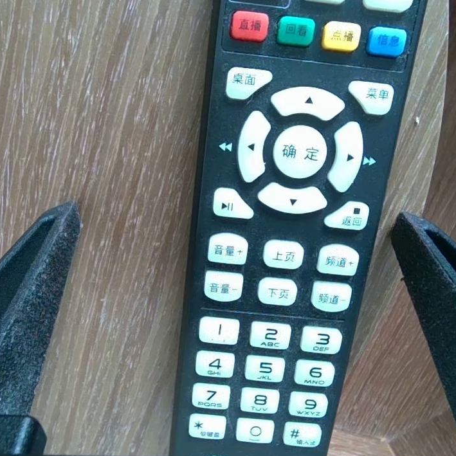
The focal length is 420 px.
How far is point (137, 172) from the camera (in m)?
0.129
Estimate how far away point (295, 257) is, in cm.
11.4
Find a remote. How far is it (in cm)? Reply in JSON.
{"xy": [290, 256], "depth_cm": 11.4}
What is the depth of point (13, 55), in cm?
11.7
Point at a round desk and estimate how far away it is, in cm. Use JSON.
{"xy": [17, 115], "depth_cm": 12.3}
